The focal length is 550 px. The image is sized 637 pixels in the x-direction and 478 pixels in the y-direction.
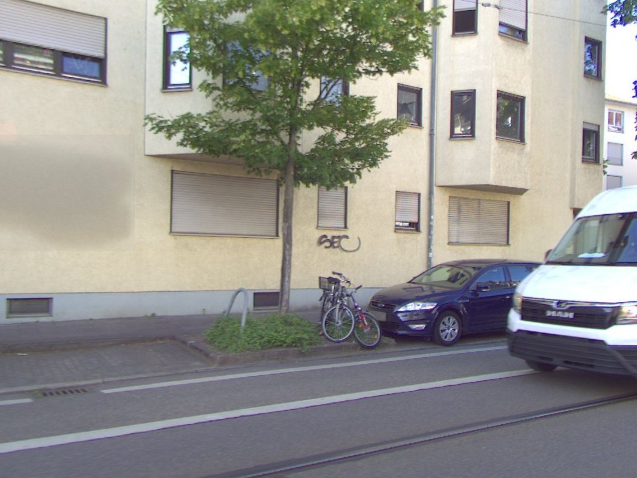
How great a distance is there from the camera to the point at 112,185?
10.7 meters

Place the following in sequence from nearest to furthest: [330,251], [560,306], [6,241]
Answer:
[560,306], [6,241], [330,251]

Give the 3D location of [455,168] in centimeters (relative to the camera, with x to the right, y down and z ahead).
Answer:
(368, -183, 1515)

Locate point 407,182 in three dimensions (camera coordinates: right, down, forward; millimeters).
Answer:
(2337, -1441, 14804)

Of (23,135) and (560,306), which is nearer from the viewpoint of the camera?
(560,306)

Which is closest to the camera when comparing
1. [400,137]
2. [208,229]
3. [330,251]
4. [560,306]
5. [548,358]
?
[560,306]

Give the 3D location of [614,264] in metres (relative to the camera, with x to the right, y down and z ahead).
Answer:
(3.66, 0.31, 6.96)

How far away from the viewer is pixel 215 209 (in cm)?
1187

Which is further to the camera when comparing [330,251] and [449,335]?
[330,251]

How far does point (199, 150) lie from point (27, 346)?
4544 millimetres

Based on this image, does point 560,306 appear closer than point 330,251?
Yes

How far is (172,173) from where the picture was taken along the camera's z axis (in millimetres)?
11367

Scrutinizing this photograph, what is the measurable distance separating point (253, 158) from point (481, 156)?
8406 mm

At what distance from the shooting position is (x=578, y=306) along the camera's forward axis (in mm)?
6633

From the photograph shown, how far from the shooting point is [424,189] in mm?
15126

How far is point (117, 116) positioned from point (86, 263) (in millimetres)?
2845

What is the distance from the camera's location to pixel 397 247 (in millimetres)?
14648

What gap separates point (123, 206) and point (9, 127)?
237 centimetres

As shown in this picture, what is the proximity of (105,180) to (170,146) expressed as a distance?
1413mm

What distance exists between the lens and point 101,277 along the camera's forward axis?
34.6ft

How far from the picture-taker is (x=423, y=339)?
1024 centimetres

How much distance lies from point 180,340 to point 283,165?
3508mm

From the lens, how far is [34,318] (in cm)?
987
